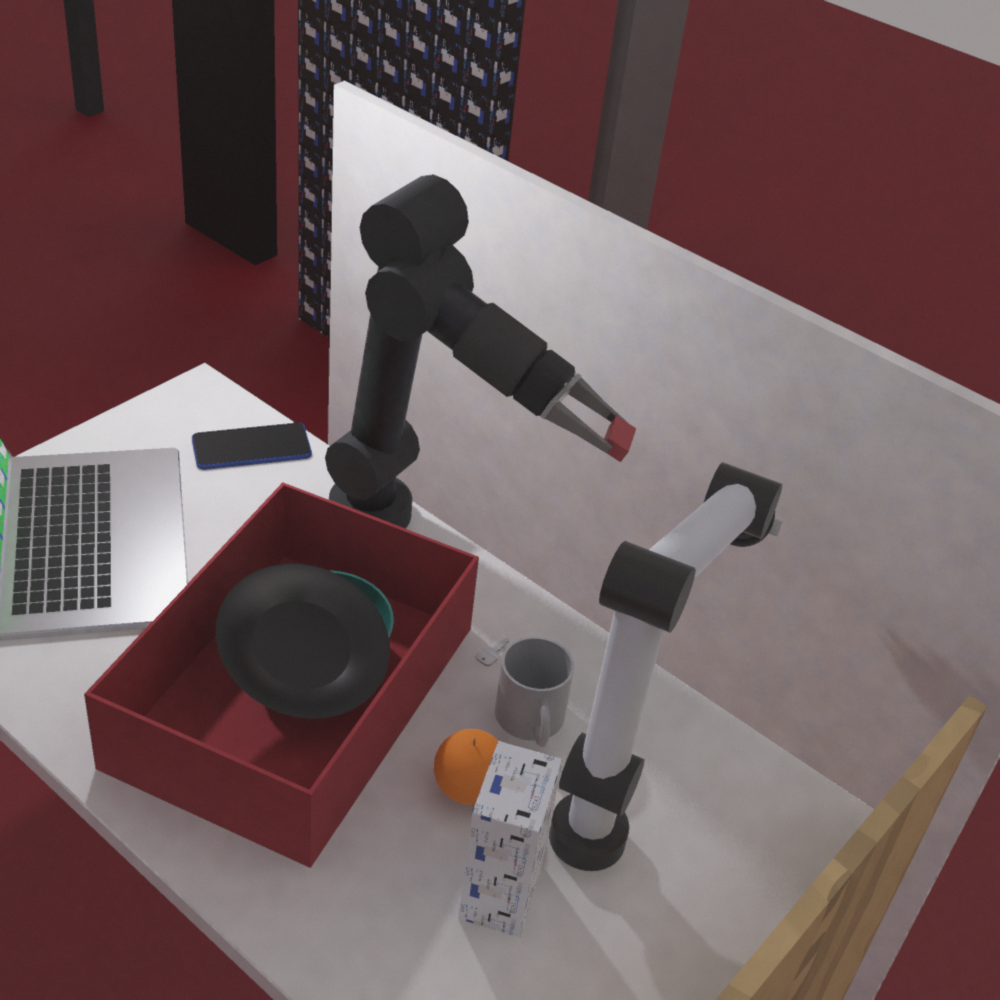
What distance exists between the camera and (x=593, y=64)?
16.423ft

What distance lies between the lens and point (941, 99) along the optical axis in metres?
5.06

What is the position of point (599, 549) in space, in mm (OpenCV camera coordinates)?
(146, 73, 2034)

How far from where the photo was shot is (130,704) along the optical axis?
1473 mm

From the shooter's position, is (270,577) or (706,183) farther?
(706,183)

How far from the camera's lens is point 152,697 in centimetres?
151.6

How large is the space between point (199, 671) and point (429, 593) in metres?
0.28

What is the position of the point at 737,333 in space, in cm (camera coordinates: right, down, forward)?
(28.9, -20.2, 168.1)

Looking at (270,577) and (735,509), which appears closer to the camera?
(735,509)

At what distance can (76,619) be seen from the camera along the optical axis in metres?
1.60

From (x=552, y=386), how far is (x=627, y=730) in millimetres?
377

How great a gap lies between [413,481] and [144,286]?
66.19 inches

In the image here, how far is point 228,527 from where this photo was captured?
1759mm

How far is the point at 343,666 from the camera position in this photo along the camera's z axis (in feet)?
4.96

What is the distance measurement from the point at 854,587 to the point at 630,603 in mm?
637

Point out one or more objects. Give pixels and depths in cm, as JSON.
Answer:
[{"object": "box", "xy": [508, 838], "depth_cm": 126.1}, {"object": "plate", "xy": [302, 641], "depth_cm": 151.2}]

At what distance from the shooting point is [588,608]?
6.934 feet

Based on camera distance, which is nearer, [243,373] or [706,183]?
[243,373]
